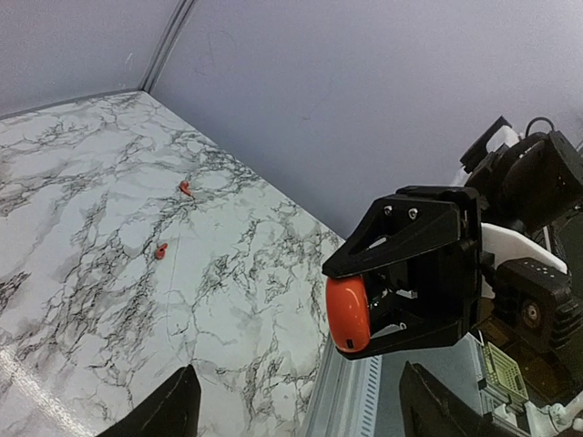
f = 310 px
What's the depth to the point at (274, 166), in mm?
790 mm.
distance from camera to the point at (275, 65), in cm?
68 cm.
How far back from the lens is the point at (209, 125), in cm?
79 cm.
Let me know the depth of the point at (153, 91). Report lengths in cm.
78 cm.
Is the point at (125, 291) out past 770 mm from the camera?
No.
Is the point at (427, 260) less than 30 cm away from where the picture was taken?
Yes.
